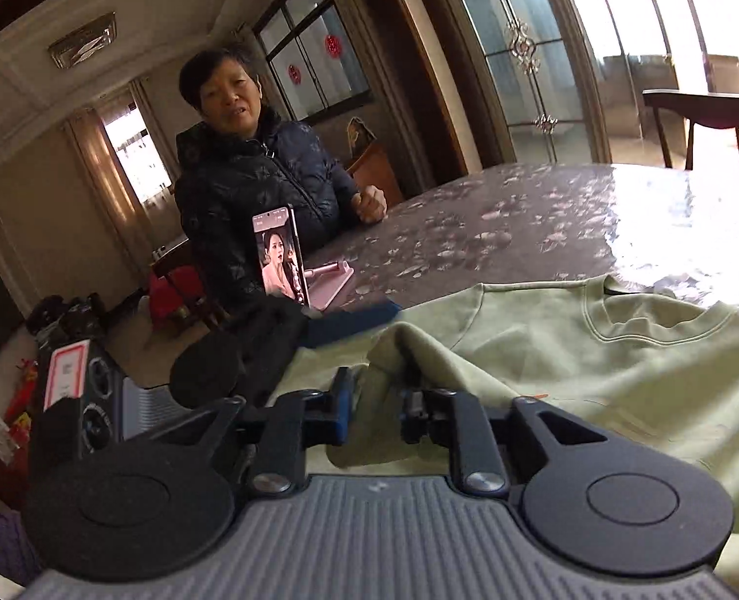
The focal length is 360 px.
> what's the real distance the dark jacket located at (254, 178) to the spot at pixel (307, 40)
Approximately 13.0 feet.
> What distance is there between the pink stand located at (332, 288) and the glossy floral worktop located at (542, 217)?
Roughly 1.2 feet in a straight line.
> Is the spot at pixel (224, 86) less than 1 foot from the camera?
no
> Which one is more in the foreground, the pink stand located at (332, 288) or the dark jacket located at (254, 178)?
It looks like the pink stand is nearer.
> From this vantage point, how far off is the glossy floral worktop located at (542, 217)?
About 1.7 feet from the camera.
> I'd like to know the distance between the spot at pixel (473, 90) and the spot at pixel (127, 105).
About 16.7 feet, straight-line.
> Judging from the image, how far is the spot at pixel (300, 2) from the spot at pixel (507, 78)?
roughly 8.7 feet
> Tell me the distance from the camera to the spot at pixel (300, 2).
I'd estimate 10.2 feet.
